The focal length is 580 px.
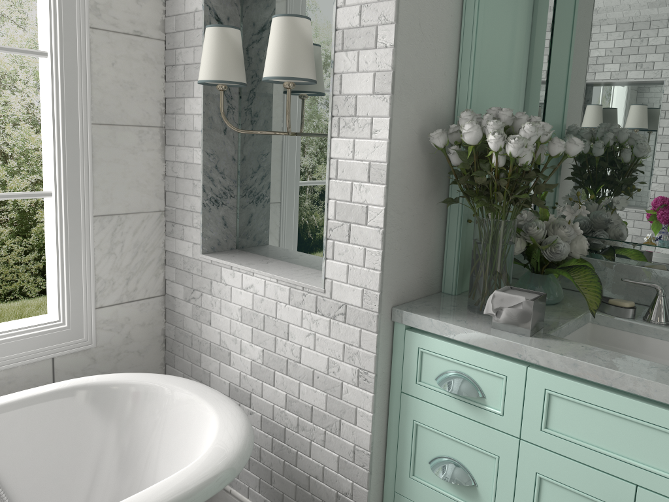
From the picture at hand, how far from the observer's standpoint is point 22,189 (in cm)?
691

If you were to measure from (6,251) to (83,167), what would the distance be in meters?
5.47

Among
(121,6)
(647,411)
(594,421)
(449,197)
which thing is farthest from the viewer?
(121,6)

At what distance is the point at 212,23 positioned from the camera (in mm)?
2296

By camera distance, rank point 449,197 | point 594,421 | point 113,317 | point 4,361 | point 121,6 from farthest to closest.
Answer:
point 113,317
point 121,6
point 4,361
point 449,197
point 594,421

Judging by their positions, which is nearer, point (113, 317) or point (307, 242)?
point (307, 242)

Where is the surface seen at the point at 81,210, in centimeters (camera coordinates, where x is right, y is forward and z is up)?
(-100, 229, 7)

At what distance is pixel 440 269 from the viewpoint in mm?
2054

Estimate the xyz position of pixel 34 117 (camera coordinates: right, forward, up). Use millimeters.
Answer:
(-3572, 6902, 1295)

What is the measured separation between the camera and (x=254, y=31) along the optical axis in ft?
7.71

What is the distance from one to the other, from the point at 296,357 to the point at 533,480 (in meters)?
0.87

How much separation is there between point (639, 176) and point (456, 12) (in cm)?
85

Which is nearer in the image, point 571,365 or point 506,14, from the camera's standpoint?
point 571,365

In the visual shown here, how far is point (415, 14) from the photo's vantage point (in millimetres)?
1741

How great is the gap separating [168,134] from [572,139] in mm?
1625

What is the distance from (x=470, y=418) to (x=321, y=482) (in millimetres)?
662

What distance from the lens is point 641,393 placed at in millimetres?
1378

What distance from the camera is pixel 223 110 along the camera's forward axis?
7.18 ft

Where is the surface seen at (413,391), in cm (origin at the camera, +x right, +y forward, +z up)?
(25, 183, -52)

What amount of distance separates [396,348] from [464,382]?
26cm

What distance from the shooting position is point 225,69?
2086mm

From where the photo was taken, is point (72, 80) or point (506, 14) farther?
point (72, 80)

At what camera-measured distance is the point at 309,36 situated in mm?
1878
